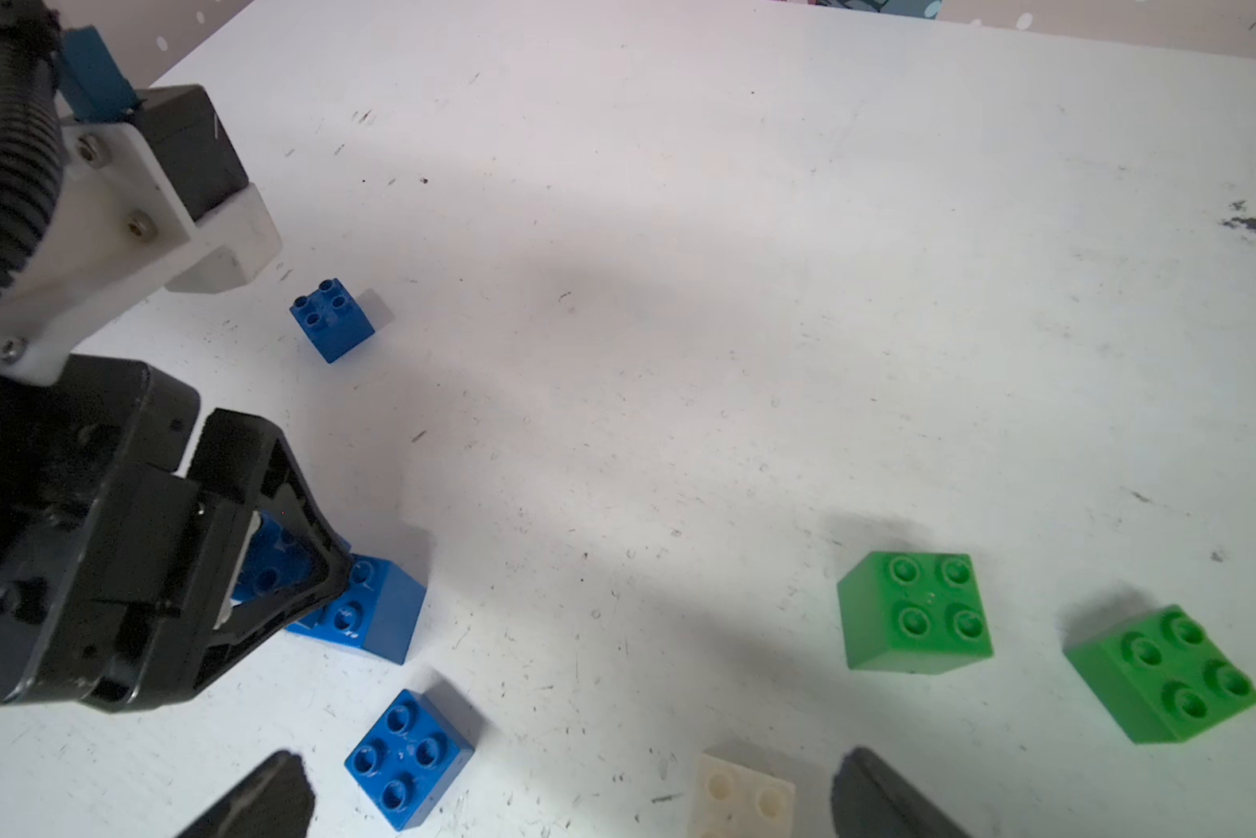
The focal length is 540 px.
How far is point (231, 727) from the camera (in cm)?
22.6
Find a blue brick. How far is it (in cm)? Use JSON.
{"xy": [408, 761], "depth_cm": 19.3}
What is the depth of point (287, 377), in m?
0.306
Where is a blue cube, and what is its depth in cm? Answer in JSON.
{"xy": [365, 621], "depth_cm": 19.9}
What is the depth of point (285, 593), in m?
0.170
